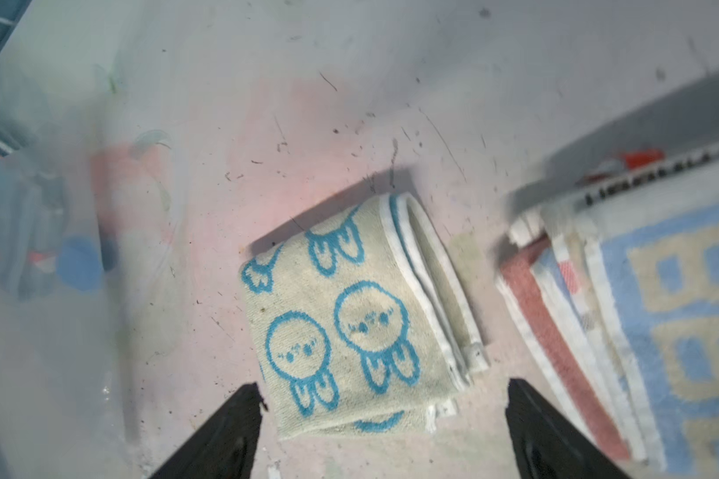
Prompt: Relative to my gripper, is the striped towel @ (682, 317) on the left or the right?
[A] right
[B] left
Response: A

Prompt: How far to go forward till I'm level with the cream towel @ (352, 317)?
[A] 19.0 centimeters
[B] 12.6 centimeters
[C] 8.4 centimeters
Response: C

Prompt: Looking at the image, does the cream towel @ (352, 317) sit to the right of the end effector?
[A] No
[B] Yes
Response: A

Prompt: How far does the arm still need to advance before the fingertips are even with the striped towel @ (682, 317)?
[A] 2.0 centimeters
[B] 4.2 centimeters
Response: B

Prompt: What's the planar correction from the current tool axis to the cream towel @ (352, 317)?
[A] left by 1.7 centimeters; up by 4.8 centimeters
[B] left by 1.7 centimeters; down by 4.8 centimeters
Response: B

